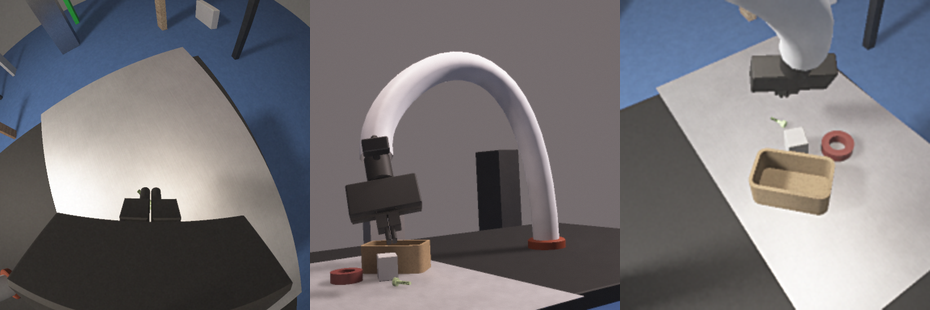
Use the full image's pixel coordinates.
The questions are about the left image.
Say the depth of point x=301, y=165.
87 cm.
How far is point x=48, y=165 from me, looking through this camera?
25 cm.
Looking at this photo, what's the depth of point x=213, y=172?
22 cm.
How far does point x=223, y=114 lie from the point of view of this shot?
24 cm.
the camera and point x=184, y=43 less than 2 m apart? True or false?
True.
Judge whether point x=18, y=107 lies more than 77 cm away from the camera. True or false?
True.
